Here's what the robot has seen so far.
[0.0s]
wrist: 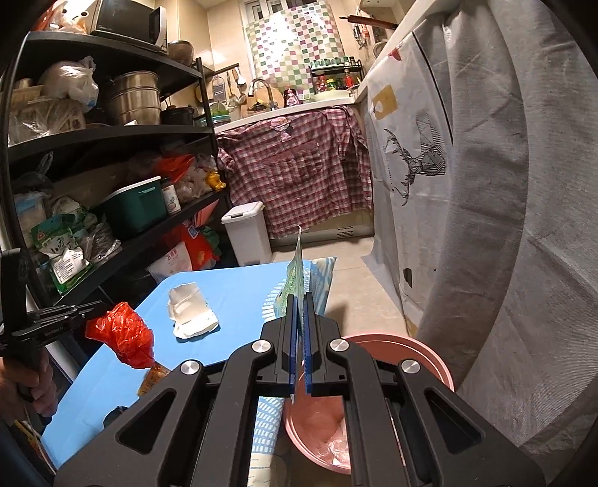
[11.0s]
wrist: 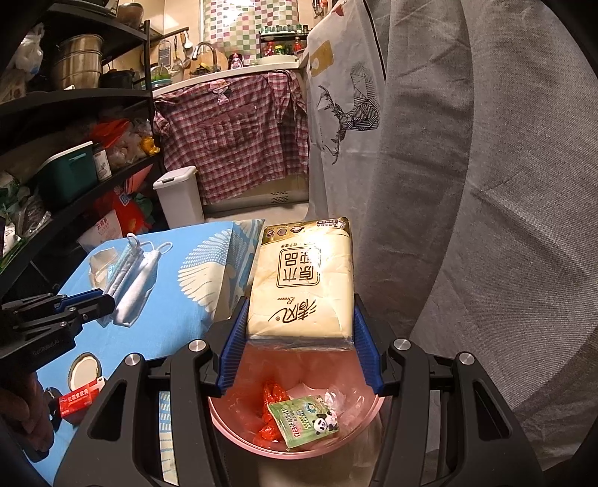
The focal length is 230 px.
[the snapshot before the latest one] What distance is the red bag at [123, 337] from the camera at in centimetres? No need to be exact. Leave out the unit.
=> 20
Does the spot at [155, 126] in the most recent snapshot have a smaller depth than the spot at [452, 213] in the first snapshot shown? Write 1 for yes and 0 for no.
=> 0
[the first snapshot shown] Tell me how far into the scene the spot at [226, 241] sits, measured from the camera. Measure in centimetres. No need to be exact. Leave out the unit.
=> 136
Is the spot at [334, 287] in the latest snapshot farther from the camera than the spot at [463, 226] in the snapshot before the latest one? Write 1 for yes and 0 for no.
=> 0
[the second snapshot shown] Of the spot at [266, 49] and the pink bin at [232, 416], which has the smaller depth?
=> pink bin at [232, 416]
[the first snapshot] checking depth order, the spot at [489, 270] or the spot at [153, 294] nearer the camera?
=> spot at [489, 270]
